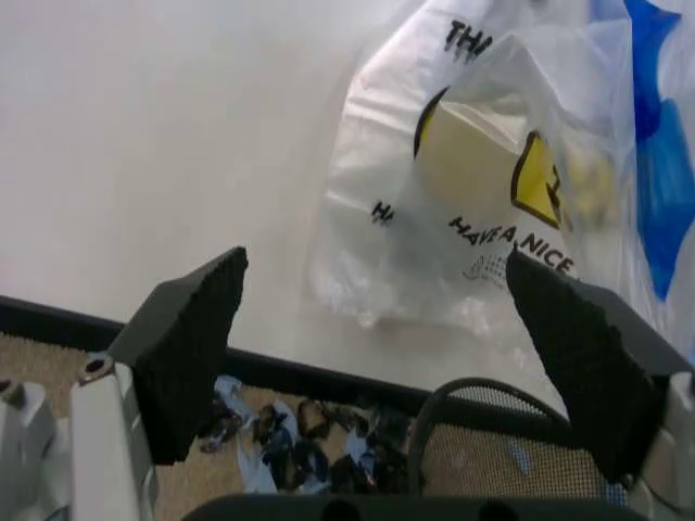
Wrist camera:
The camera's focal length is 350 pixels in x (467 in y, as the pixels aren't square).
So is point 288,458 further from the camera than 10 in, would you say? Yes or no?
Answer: Yes.
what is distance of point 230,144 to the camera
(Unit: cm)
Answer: 43.8 cm.
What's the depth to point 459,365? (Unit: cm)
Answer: 62.6 cm.
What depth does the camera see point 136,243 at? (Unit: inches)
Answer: 18.7 in.
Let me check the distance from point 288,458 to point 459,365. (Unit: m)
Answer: 0.318 m.
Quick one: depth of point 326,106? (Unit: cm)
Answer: 43.3 cm.
